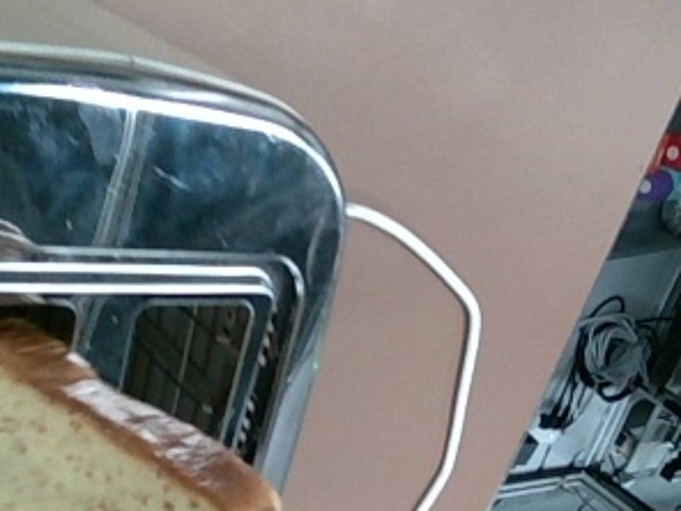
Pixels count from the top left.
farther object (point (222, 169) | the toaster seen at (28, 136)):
Point (222, 169).
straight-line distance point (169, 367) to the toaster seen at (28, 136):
3.6 inches.
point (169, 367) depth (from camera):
10.7 inches.
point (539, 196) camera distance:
23.9 inches.
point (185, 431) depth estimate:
7.1 inches.
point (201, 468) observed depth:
6.7 inches.
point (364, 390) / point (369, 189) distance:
5.5 inches.
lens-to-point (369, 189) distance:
20.3 inches.
